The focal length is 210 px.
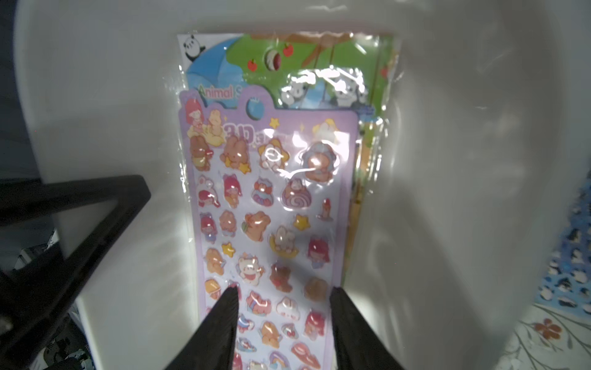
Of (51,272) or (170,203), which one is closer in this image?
(51,272)

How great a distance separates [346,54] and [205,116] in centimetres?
6.7

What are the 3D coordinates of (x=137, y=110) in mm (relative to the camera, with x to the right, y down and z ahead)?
(-77, -34, 106)

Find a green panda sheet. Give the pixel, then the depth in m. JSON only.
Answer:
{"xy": [304, 64], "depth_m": 0.084}

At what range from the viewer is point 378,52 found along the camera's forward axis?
0.256 feet

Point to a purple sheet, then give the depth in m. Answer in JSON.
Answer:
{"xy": [271, 208], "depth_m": 0.104}

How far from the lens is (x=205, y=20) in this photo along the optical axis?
100mm

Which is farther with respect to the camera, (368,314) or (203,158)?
(203,158)

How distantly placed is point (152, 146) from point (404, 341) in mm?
224

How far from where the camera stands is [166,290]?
0.14 meters

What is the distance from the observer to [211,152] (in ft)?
0.34

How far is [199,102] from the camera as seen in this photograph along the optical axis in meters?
0.10

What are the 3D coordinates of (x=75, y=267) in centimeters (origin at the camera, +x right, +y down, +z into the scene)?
(-9.2, 3.5, 9.1)

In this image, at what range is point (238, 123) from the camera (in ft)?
0.32

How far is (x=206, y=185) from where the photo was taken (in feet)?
0.36

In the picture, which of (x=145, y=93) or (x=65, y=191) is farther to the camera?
(x=145, y=93)

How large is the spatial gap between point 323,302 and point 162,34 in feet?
0.48

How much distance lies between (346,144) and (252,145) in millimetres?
43

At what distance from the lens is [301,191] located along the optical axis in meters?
0.10
